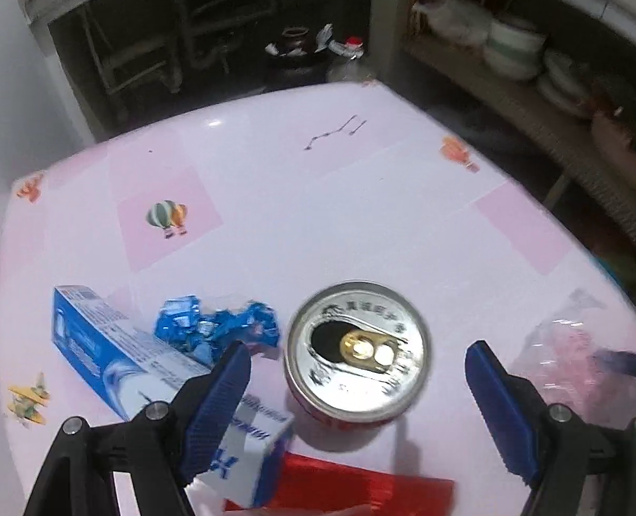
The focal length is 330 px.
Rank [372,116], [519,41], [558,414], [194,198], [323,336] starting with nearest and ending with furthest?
[558,414] < [323,336] < [194,198] < [372,116] < [519,41]

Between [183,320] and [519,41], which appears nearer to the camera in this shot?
[183,320]

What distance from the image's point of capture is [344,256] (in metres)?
0.250

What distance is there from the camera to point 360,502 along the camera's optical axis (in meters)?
0.151

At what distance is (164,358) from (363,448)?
0.130 meters

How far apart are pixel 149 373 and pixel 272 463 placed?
0.079 meters

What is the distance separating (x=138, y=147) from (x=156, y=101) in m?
1.139

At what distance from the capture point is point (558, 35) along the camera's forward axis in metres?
0.620

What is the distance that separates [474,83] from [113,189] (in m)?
0.816

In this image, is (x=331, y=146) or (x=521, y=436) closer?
(x=521, y=436)

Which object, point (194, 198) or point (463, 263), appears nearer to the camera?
point (463, 263)

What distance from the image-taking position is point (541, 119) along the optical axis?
1.812ft

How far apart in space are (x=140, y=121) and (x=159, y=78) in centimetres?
21.6

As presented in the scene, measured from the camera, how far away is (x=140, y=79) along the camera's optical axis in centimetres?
108.1

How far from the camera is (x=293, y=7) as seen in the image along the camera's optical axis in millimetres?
972

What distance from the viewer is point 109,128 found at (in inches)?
40.76

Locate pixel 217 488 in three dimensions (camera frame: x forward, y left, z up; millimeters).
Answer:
(124, 53, -111)

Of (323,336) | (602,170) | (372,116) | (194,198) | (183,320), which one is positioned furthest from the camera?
(602,170)

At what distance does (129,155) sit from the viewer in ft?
1.105

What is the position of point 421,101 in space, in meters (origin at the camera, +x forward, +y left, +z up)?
(1.064, -0.371, 0.586)

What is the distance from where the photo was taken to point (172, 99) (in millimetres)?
1214

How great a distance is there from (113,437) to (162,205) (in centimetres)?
26.0

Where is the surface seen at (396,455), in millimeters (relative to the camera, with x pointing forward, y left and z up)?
(171, -46, -123)
